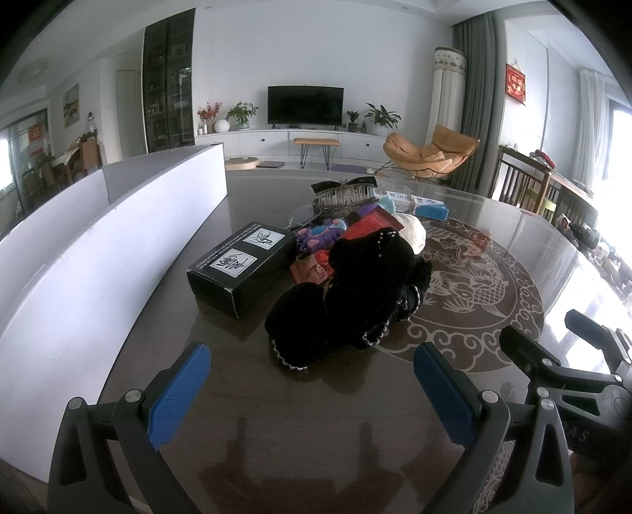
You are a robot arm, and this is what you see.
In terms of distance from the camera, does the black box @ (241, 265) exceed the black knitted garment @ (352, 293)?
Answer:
Yes.
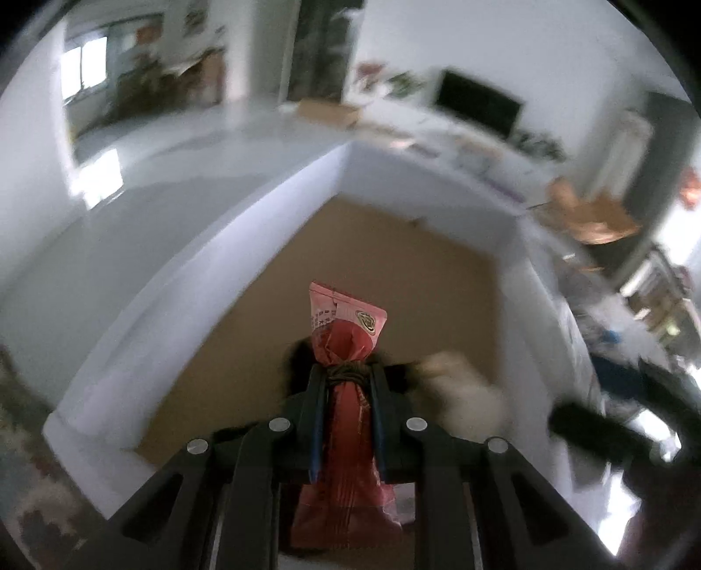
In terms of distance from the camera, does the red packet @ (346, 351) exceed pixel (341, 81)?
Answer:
No.
